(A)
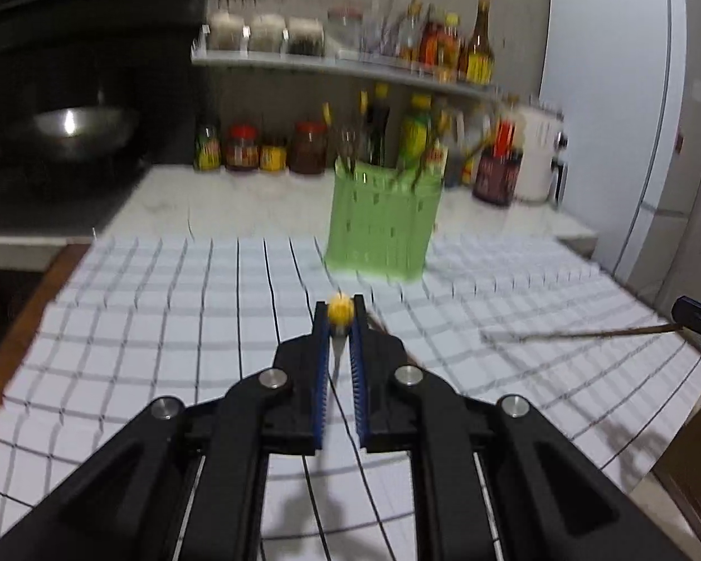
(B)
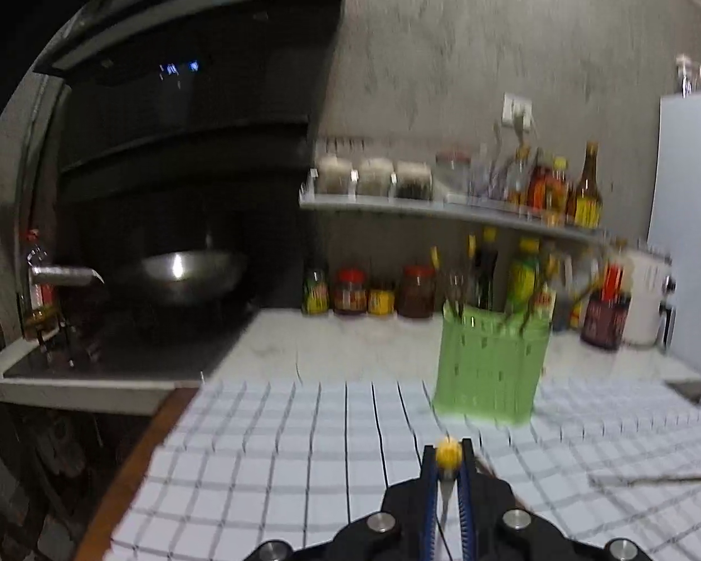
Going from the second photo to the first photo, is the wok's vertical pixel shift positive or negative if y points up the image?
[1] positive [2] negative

1

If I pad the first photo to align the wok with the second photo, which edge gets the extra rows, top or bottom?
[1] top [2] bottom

1

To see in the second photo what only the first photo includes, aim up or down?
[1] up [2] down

2

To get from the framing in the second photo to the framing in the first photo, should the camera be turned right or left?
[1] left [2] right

2

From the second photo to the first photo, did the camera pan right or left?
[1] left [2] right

2

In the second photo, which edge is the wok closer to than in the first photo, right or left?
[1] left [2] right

2

